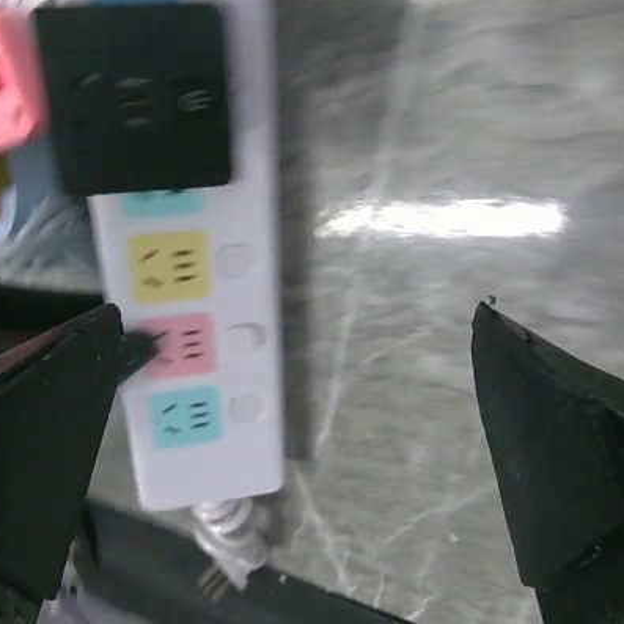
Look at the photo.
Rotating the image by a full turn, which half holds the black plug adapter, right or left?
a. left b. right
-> a
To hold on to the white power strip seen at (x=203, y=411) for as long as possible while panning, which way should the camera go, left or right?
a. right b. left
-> b
